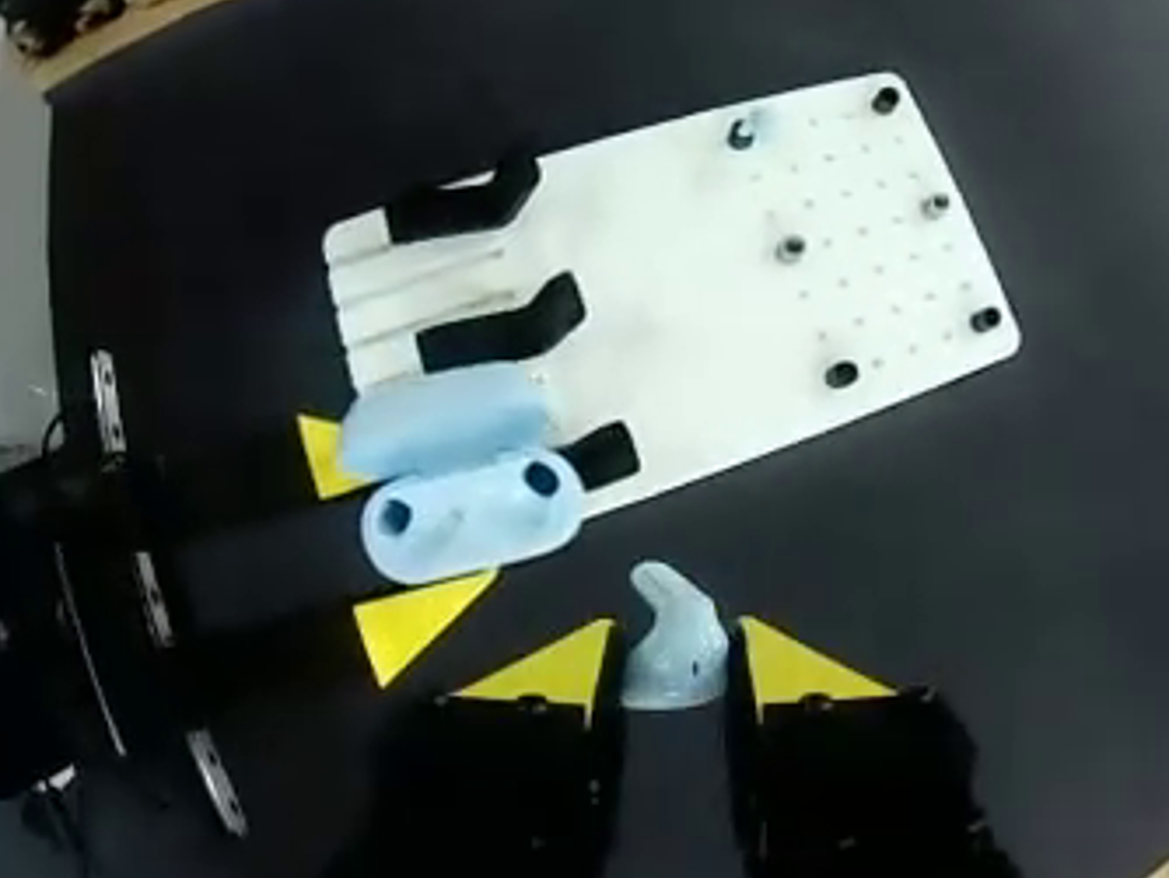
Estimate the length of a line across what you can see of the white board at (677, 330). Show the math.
Physical span: about 15.7 cm
Endpoints: (617, 139), (722, 469)
Span in pixels = sqrt((722 - 617)^2 + (469 - 139)^2) = 346 px
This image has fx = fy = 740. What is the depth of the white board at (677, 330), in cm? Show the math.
Depth = focal length * physical span / span in pixels = 740 * 15.7 / 346 = 33.6 cm
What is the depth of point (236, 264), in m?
0.299
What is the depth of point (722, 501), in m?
0.309
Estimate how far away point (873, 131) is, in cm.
35.2
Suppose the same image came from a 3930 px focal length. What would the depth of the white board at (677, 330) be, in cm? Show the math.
Depth = focal length * physical span / span in pixels = 3930 * 15.7 / 346 = 178.3 cm
